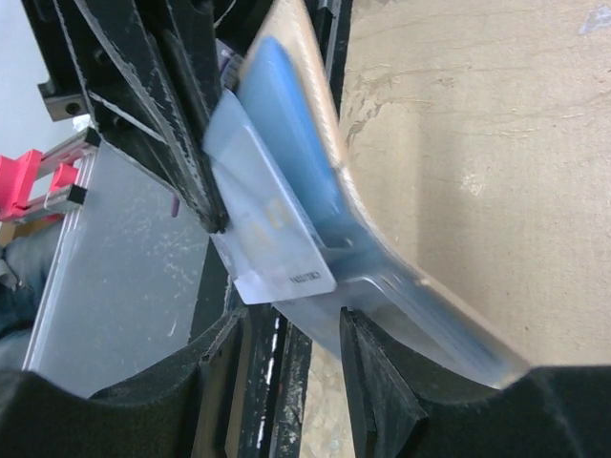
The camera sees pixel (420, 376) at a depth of 0.081 m.
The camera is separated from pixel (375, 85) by 0.331 m.
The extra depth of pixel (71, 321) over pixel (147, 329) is 0.147 m.
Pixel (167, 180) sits 0.171 m from the camera.
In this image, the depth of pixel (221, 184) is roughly 0.149 m.
